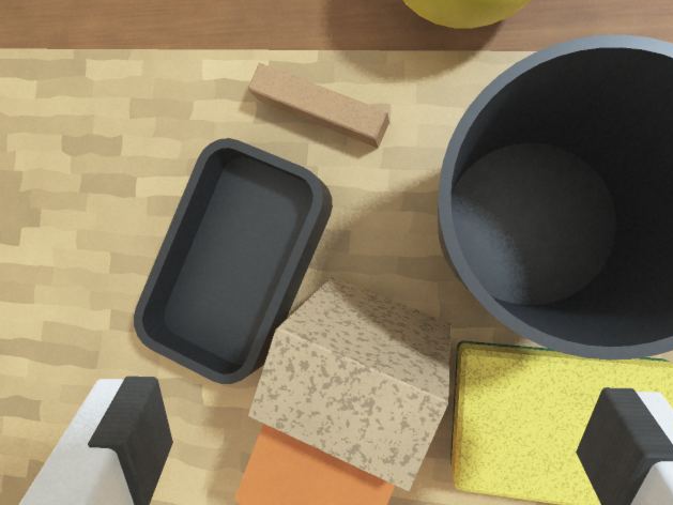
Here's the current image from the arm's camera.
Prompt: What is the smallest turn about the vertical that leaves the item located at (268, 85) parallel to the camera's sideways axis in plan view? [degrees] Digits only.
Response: 24

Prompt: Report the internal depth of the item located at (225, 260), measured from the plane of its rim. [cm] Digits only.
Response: 2

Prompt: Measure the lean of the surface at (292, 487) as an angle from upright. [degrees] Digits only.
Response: 90

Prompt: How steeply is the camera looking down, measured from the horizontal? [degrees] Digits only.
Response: 80

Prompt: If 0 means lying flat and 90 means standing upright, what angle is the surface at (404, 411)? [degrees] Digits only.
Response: 13

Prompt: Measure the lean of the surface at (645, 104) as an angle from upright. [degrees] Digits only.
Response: 2

